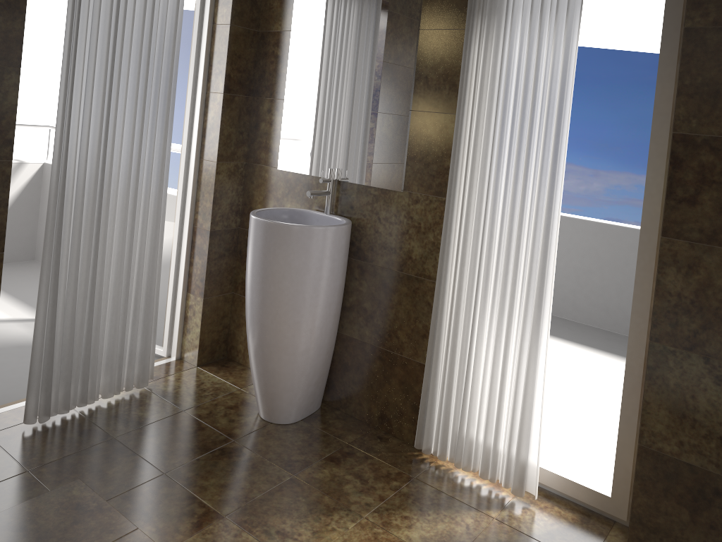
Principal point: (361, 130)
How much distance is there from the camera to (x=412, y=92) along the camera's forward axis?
2.69 m

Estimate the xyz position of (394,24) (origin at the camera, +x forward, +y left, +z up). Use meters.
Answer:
(2.76, -0.15, 0.48)

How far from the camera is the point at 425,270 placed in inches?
103

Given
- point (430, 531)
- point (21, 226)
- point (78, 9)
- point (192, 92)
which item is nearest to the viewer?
point (430, 531)

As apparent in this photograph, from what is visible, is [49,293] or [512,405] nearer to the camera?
[512,405]

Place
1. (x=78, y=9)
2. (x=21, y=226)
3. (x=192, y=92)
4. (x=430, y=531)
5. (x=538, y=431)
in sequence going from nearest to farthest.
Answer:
(x=430, y=531), (x=538, y=431), (x=78, y=9), (x=192, y=92), (x=21, y=226)

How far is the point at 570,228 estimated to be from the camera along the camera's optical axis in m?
4.80

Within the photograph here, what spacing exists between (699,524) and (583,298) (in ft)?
9.26

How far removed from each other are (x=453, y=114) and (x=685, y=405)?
1310mm

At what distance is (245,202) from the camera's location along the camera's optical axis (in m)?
3.30

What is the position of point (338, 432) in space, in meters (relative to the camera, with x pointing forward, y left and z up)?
(2.65, 0.10, -1.31)

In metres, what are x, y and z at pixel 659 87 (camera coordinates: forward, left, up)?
(2.19, -1.07, 0.16)

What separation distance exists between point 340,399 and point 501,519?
36.1 inches

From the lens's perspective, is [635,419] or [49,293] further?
[49,293]

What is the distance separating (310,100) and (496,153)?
3.37 feet

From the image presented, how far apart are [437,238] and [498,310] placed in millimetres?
385

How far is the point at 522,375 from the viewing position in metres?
2.31

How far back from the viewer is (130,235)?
273 cm

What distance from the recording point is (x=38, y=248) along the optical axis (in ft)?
16.0

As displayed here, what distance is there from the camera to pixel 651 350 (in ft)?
6.80

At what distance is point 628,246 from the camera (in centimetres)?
453

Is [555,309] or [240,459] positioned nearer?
[240,459]

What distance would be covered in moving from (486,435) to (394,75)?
1.52 m
